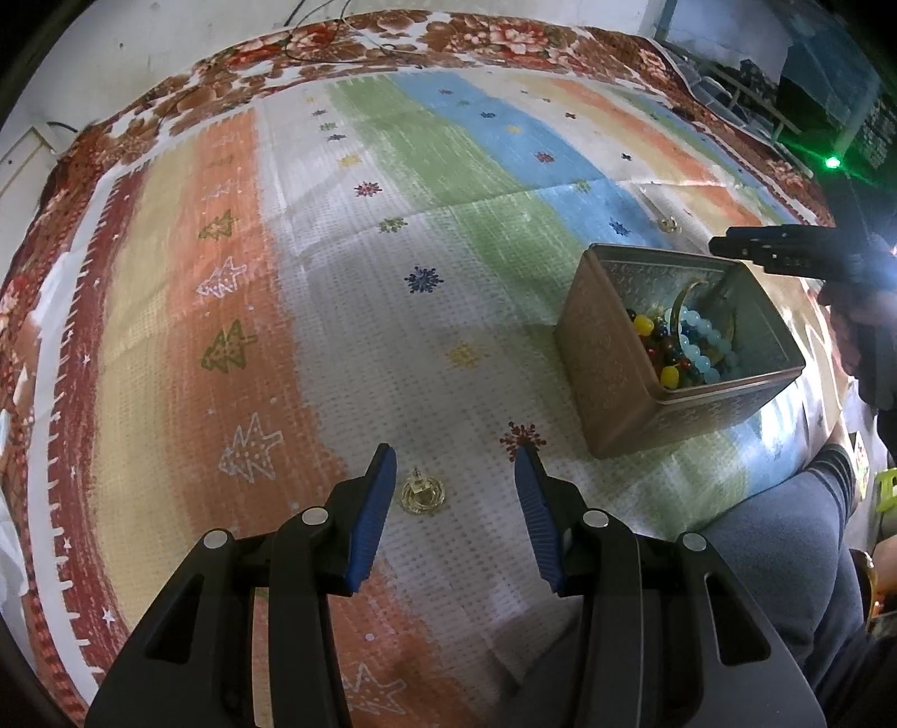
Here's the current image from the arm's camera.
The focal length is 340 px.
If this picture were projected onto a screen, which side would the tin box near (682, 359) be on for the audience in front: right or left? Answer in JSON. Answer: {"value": "right"}
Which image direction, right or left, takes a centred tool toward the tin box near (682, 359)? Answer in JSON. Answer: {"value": "right"}
